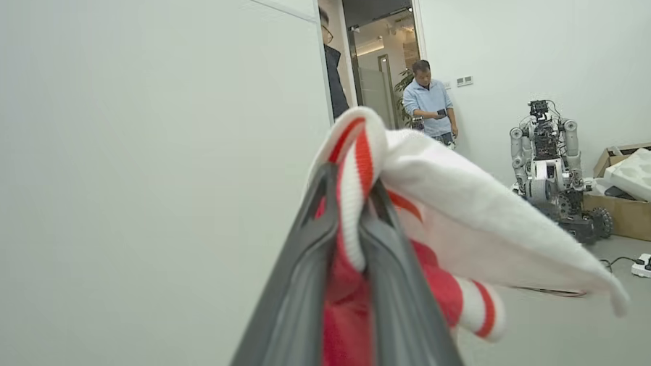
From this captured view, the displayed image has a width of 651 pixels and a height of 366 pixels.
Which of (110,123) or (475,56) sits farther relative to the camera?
(475,56)

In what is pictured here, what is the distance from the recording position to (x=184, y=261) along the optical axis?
2.132 feet

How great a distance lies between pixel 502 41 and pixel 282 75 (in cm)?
329.5

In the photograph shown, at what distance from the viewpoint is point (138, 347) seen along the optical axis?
58.1 cm

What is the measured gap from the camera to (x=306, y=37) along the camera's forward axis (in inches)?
37.70

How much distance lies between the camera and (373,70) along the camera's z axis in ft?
14.61

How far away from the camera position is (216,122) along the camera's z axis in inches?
28.13

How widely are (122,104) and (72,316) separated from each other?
1.070 ft

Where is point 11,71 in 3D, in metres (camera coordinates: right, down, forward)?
(-0.424, -0.150, 0.455)

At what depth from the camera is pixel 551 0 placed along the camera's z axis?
3.06 metres

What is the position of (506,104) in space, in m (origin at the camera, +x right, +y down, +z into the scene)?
(1.806, -0.790, 3.419)

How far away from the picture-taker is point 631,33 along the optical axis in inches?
109.68

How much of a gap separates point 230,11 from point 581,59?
344.1cm

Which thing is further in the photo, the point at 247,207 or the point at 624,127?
the point at 624,127

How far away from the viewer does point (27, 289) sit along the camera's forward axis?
0.47 meters

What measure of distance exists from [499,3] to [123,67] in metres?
3.77

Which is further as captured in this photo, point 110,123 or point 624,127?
point 624,127

